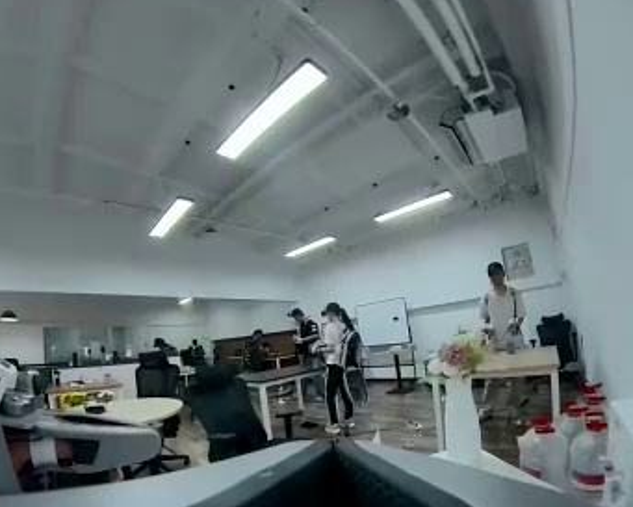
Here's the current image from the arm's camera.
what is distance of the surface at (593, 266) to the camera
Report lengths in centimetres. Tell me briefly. Measured from the camera, the surface at (593, 266) is 179.7 centimetres away.
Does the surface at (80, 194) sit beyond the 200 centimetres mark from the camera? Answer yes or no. Yes
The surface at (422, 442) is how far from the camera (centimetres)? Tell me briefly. The surface at (422, 442) is at a depth of 227.6 centimetres.
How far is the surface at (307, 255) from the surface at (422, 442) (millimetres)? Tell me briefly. distance from the surface at (307, 255) to the surface at (422, 442) is roughly 5448 millimetres
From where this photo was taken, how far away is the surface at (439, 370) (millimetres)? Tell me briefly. Measured from the camera, the surface at (439, 370) is 619 millimetres away.
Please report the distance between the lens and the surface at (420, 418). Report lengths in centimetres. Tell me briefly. From the viewpoint of this photo, the surface at (420, 418) is 297.5 centimetres away.
